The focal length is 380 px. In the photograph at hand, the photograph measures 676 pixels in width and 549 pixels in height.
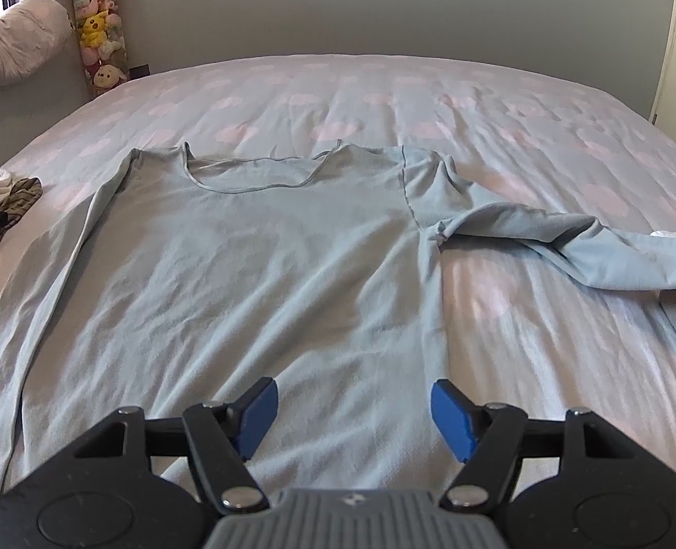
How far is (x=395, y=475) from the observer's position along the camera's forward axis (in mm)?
188

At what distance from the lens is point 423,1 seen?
147.5cm

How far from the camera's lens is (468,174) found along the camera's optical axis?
438mm

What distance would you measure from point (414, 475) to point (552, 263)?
23.9 centimetres

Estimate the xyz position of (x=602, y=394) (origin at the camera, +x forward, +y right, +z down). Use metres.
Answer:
(0.216, 0.189, 0.084)

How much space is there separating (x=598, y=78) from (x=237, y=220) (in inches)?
85.79

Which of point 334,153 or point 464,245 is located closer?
point 464,245

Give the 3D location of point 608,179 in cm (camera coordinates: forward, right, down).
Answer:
(44.6, 39.3, -14.6)

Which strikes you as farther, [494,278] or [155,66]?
[155,66]

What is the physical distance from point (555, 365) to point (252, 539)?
0.844ft

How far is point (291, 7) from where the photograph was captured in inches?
61.50

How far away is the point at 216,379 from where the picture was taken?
24.1 cm

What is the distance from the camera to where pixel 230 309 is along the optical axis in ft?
0.95

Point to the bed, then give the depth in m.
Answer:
(541,102), 0.710 m

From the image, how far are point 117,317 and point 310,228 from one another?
194 millimetres

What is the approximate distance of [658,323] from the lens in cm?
25.7

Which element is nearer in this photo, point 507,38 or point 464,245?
point 464,245

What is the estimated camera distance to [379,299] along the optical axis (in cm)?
28.7
